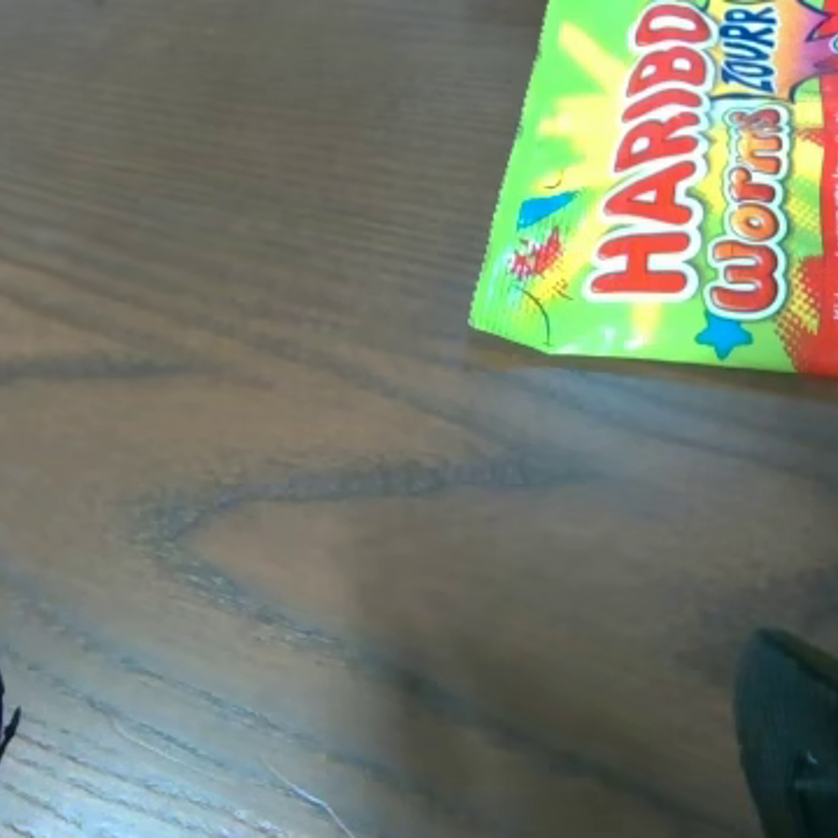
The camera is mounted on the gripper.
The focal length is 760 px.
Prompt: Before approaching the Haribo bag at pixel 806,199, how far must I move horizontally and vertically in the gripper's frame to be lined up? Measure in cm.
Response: Right 11.0 cm; up 4.3 cm.

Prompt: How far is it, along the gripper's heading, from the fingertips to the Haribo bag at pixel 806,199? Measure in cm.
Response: About 11.9 cm.

